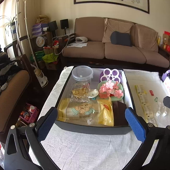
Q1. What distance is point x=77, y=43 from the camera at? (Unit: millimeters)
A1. 1206 millimeters

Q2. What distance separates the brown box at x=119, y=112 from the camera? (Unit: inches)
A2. 10.0 inches

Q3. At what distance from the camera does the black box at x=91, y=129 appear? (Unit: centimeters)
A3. 21.7 centimeters

